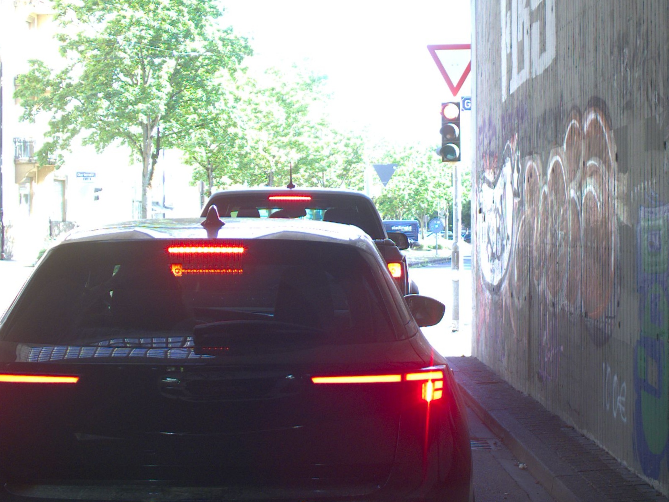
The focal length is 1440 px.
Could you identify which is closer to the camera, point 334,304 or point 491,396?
point 334,304

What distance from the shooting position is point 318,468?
4.31 metres

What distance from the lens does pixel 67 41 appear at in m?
66.3

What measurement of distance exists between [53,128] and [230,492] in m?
61.7

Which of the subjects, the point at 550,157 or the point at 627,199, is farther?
the point at 550,157

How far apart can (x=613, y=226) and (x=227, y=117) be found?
2037 inches

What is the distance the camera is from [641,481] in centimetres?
808

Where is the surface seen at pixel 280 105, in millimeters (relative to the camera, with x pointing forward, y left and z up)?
(66867, 2480, 6679)

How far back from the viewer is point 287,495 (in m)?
4.28

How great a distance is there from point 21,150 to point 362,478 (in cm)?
5859

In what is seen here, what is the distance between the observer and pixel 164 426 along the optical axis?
424cm

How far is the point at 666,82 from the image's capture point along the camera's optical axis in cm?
771

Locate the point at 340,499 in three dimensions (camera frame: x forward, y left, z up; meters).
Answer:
(4.32, -0.02, -0.74)

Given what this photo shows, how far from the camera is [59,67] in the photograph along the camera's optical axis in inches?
2204

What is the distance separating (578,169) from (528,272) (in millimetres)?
2518

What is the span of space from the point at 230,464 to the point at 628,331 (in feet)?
15.6

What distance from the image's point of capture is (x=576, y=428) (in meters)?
10.3

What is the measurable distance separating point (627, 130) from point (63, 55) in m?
59.4

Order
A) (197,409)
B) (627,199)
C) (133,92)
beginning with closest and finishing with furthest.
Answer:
(197,409), (627,199), (133,92)

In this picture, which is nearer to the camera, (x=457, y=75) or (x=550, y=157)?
(x=550, y=157)

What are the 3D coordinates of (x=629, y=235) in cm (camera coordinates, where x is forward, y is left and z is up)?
(855, -175, 9)

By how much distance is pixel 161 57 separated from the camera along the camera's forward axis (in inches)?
2137

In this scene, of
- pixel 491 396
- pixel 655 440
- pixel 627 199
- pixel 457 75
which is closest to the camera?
pixel 655 440
